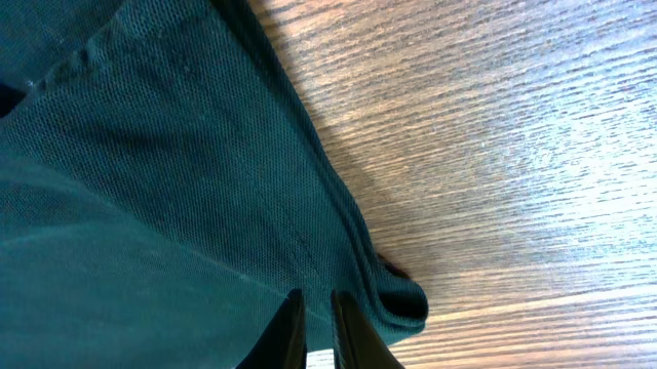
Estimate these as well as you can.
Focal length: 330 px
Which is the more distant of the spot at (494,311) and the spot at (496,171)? spot at (494,311)
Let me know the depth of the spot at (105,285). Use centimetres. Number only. 15.1
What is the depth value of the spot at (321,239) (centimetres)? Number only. 12.1
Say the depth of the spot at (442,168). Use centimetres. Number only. 10.5
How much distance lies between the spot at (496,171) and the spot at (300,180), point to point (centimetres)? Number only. 6.2
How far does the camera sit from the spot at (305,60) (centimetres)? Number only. 9.5
